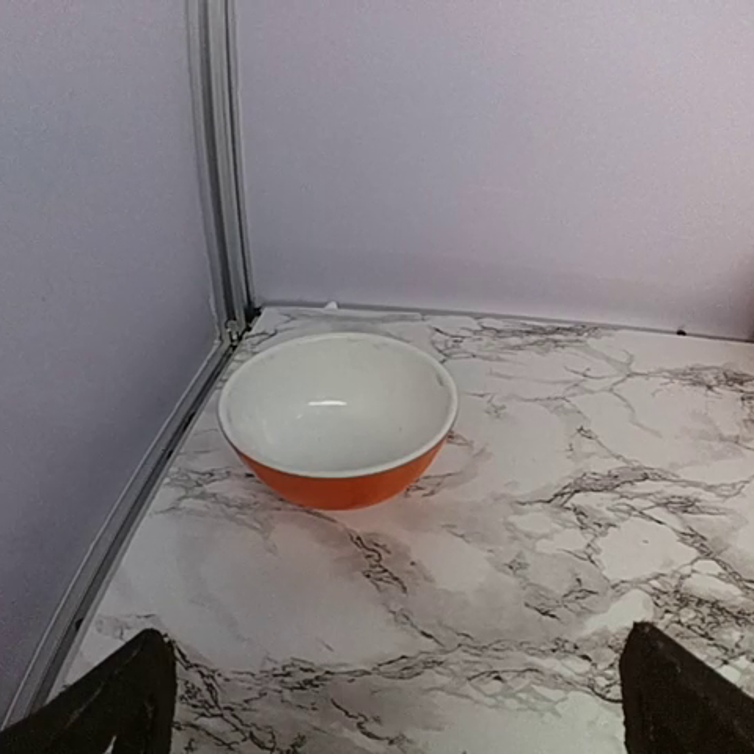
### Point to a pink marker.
Pink marker not found.

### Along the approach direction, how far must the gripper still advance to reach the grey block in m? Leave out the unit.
Not in this picture.

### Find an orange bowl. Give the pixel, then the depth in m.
[338, 415], 0.300 meters

